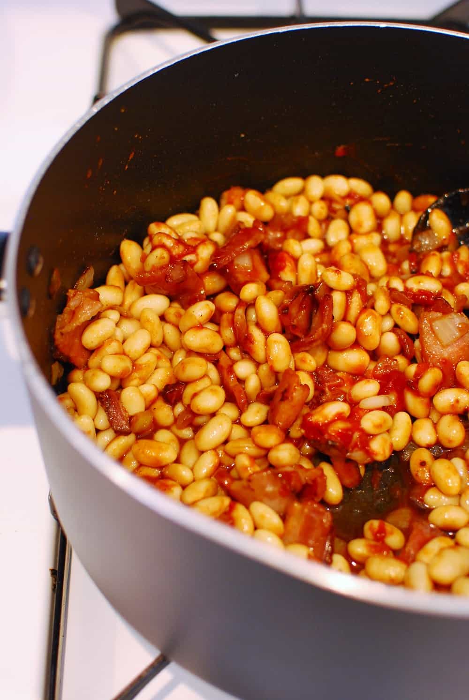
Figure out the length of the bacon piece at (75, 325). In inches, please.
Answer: Around 1.1 inches.
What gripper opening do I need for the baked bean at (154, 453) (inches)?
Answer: Around 0.4 inches.
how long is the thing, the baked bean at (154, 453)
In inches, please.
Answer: Around 0.6 inches.
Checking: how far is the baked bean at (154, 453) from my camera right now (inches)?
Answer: Around 14.2 inches.
